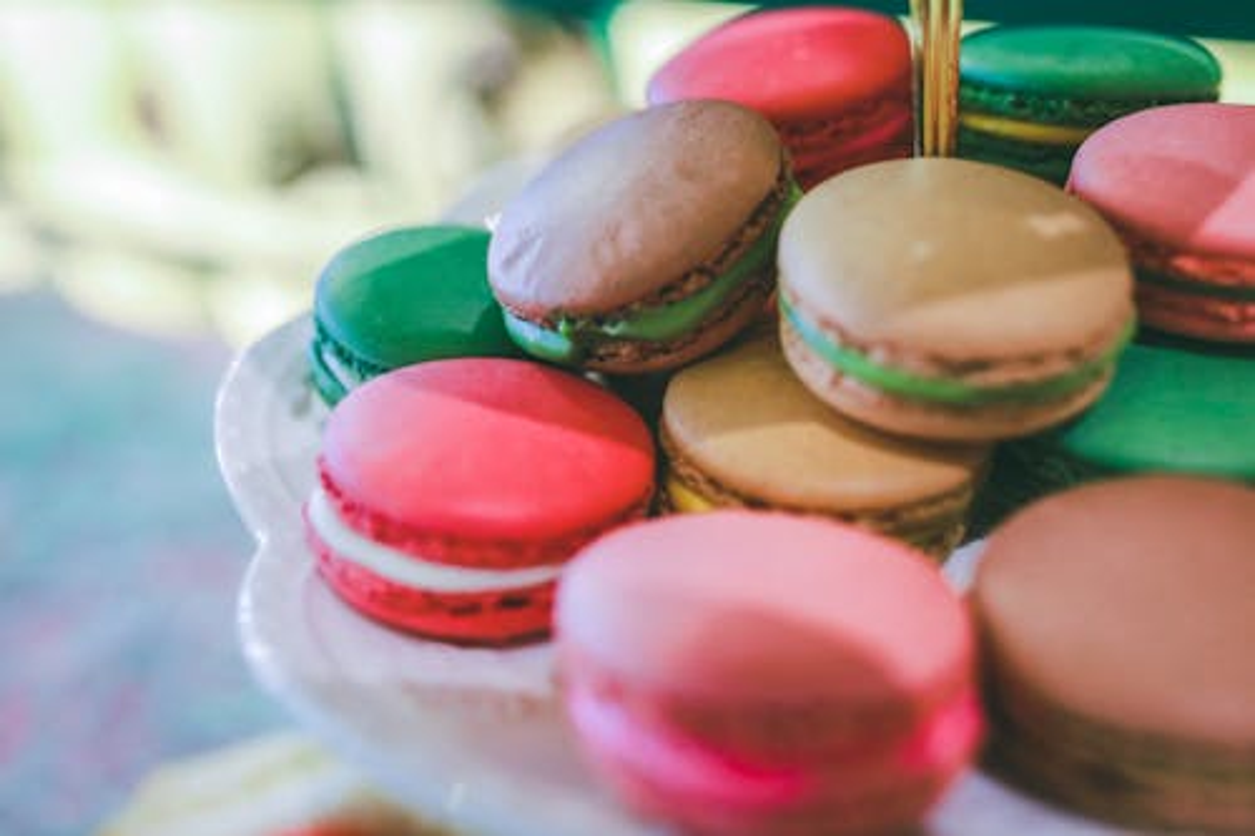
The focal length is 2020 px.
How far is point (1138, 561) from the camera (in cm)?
23.8
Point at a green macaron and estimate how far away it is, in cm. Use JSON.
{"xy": [1068, 89], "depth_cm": 29.8}
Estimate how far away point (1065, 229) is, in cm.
26.0
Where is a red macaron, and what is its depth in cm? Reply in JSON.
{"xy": [470, 493], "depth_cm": 25.6}
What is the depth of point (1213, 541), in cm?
24.0
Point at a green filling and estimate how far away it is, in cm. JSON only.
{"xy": [947, 385], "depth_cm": 24.9}
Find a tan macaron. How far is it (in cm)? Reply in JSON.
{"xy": [952, 300], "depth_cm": 25.0}
